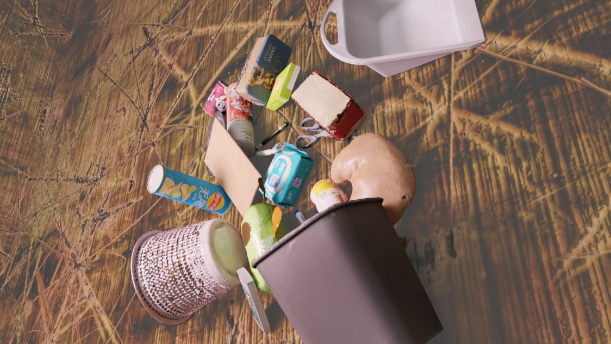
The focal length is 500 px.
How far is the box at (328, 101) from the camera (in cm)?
105.5
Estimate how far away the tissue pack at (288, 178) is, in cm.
110.1
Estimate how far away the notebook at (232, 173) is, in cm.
119.6
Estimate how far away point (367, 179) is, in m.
0.843
